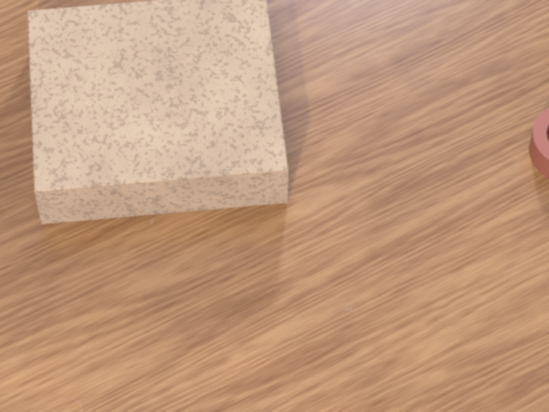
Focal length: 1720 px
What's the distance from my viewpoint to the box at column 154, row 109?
107.2 cm
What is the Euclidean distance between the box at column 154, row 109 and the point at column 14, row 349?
17.2 cm
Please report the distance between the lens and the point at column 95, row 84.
108.1 cm
